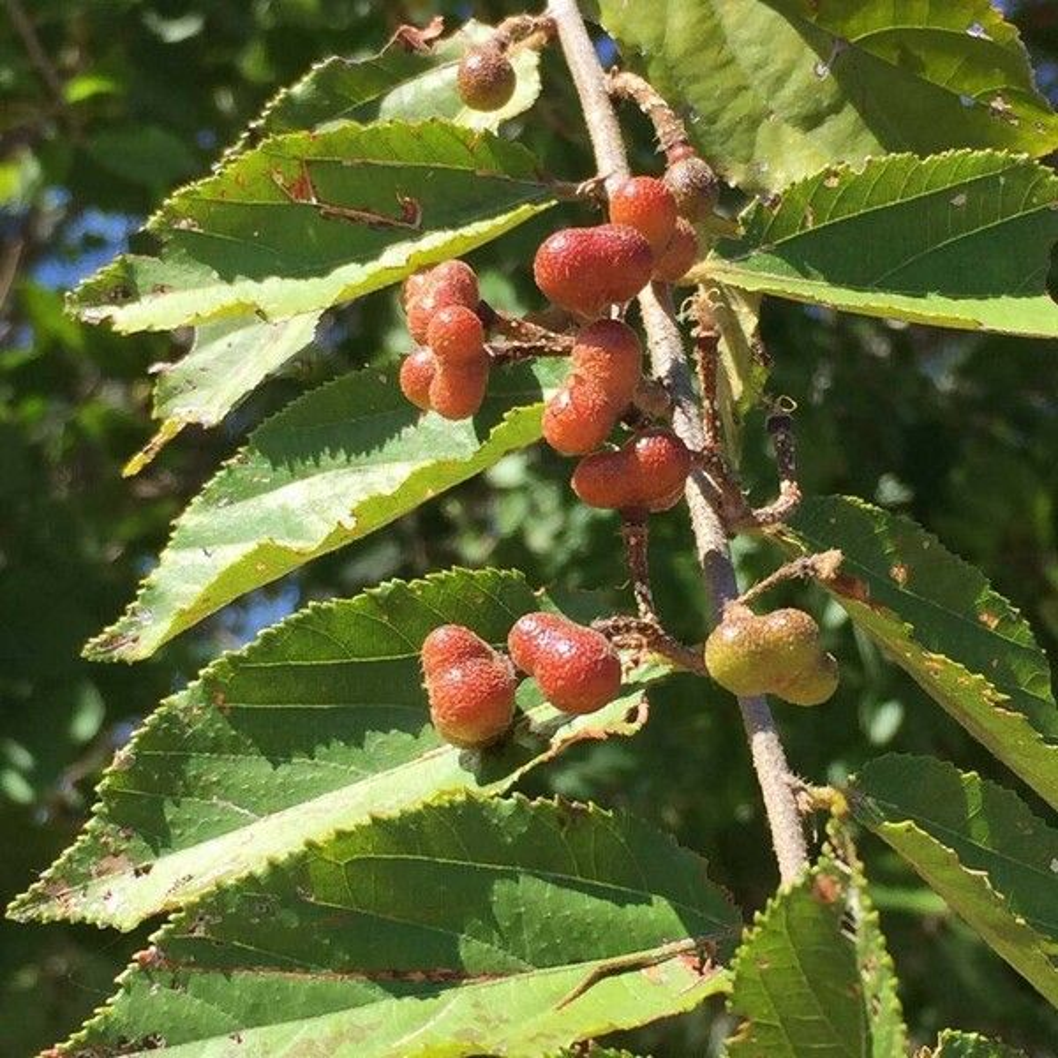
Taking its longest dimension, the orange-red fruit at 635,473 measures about 11 millimetres.
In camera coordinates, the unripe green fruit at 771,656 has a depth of 208 millimetres.
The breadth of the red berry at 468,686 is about 8 millimetres.
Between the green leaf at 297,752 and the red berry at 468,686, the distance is 19 millimetres.
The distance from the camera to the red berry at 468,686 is 218 millimetres.
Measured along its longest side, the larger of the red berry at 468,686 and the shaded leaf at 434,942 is the shaded leaf.
